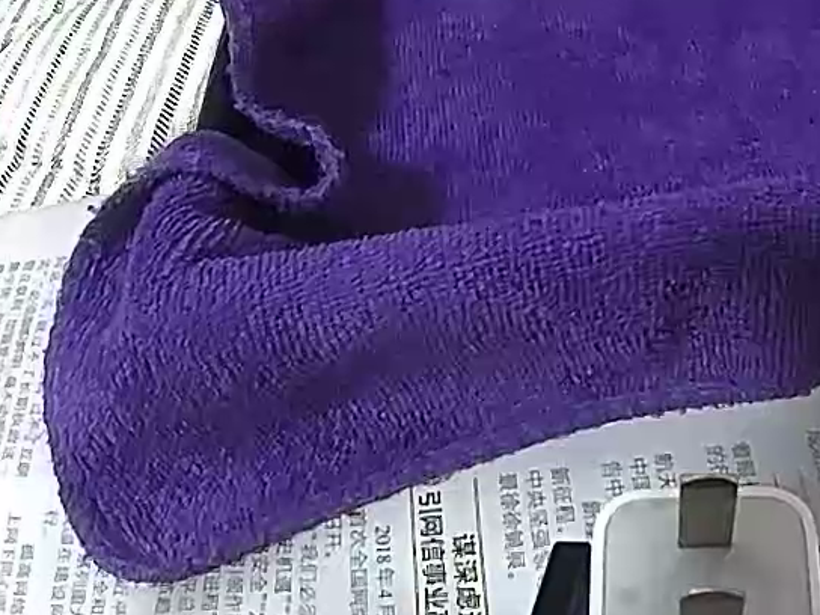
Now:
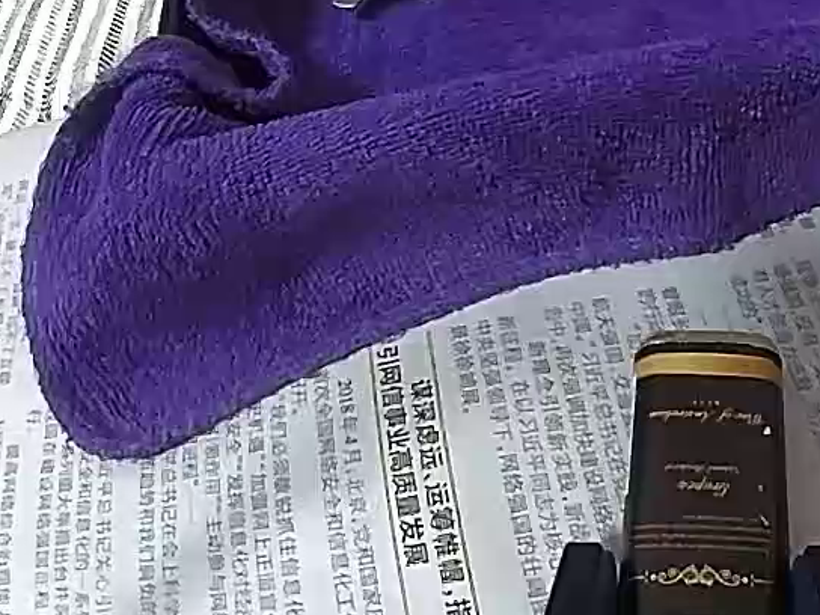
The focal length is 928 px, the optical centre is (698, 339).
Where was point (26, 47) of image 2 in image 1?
[81, 110]
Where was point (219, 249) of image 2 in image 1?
[243, 384]
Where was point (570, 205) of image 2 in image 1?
[635, 352]
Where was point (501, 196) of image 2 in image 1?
[556, 344]
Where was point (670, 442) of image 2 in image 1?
out of view
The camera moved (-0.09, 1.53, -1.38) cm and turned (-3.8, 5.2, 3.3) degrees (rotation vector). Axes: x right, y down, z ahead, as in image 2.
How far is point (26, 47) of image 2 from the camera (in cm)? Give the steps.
Same point in image 1: (81, 110)
Lens distortion: too large to triangulate
Depth ≈ 18.9 cm
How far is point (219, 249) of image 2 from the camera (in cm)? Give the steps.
Same point in image 1: (243, 384)
Lens distortion: too large to triangulate
Depth ≈ 12.0 cm
